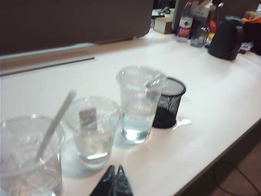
**What depth would a depth sensor at the camera report for the tabletop at column 212, row 110? Give it in millimeters. Digits only.**
524

**Of the point at column 18, row 21 and the point at column 141, row 30, which one is farther from the camera?**
point at column 141, row 30

**ok so the point at column 225, row 101 and the point at column 174, row 38, which one is further away from the camera in this shot**
point at column 174, row 38

**i need the depth for the point at column 86, row 170
Give it in millimeters. Digits only.**
331

